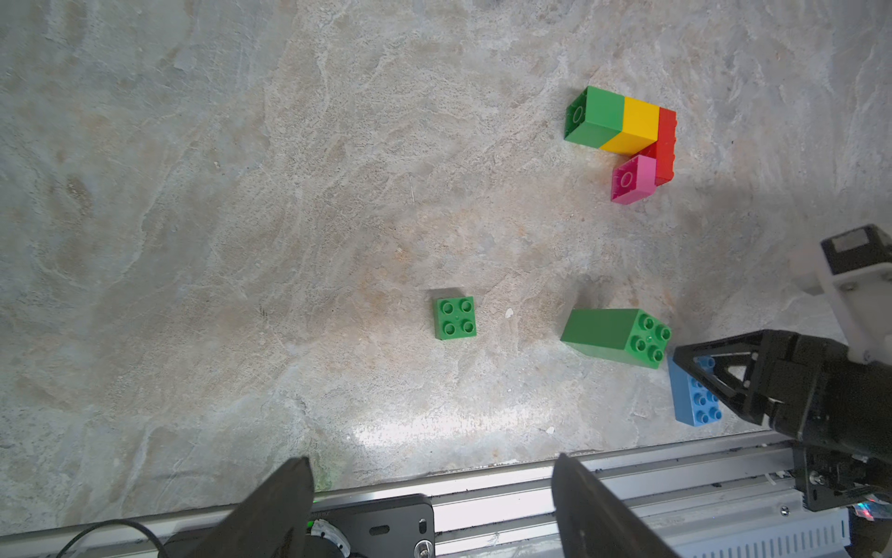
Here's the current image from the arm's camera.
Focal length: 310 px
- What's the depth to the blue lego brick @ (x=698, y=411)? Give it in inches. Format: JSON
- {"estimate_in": 11.6}
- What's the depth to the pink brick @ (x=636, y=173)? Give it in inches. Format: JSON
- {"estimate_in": 11.4}
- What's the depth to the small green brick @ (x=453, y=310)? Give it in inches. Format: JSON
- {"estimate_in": 9.9}
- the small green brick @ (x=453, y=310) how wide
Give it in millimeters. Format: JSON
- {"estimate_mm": 33}
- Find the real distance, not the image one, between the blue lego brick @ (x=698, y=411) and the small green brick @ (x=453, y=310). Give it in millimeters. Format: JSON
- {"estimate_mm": 256}
